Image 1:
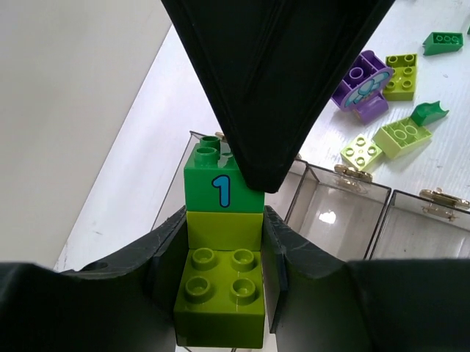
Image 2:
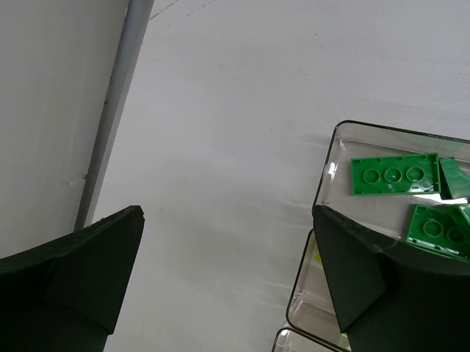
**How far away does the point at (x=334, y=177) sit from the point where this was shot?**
25.8 centimetres.

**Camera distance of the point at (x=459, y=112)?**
22.6 centimetres.

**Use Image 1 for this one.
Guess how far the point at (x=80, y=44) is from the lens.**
41.7 centimetres.

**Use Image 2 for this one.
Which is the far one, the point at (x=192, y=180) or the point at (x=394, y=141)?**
The point at (x=192, y=180).

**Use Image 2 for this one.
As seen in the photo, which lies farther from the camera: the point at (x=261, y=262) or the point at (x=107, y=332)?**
The point at (x=261, y=262).

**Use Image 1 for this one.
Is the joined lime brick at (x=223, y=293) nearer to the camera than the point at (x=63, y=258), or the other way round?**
The joined lime brick at (x=223, y=293).

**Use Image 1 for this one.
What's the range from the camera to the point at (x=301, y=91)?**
8.9 centimetres.

